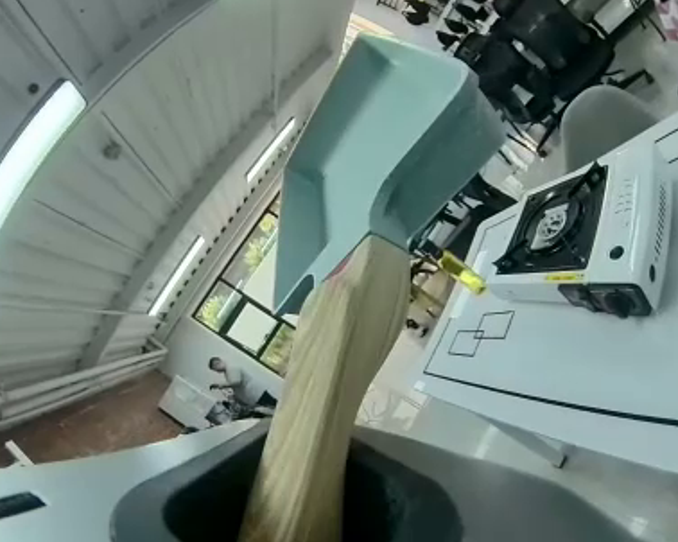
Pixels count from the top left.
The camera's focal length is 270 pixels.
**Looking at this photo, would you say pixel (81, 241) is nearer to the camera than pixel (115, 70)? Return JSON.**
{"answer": false}

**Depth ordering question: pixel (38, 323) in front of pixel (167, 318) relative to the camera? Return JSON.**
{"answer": true}

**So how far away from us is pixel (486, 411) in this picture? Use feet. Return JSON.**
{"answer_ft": 1.5}

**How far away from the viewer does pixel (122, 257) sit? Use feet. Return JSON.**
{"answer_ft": 7.6}

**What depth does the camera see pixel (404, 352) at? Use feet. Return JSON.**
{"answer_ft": 8.4}

